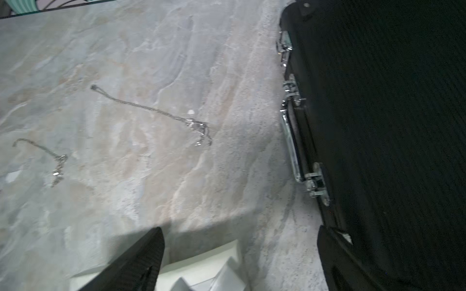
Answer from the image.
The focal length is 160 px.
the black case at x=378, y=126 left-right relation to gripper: right
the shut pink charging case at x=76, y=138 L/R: Not in the image
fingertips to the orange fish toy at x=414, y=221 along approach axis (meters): Not visible
